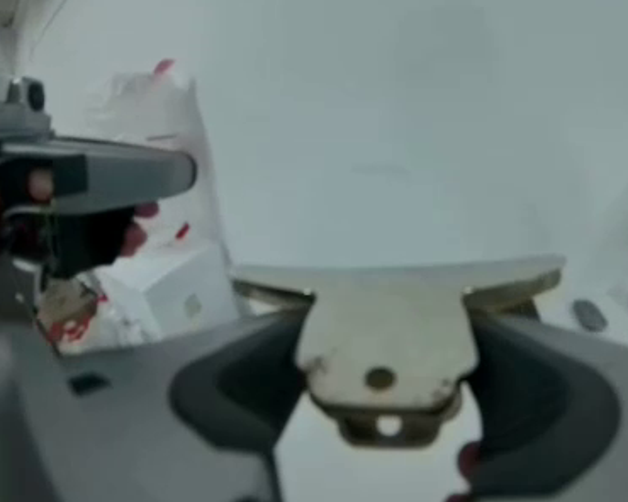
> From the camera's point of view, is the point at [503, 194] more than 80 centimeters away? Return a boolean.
False
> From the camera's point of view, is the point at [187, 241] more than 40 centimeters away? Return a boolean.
True
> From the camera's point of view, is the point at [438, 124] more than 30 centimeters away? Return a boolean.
True
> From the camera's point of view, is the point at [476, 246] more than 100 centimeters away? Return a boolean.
False
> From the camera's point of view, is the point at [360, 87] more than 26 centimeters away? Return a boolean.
True
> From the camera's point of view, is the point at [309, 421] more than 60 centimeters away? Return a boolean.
False
